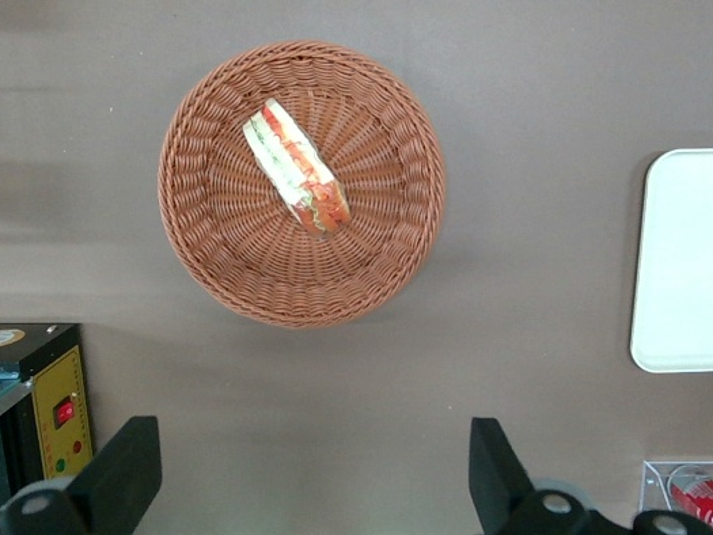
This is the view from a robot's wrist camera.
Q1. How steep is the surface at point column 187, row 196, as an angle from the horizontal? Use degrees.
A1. 62°

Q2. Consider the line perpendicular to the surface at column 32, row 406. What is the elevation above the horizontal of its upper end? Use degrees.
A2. 7°

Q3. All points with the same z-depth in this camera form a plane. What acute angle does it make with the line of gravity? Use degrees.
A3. 77°

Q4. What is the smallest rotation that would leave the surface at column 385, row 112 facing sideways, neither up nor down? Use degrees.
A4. 37°

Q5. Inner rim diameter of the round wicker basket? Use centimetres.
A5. 27.4 cm

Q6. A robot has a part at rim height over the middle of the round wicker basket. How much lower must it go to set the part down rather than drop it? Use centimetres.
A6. 4.4 cm

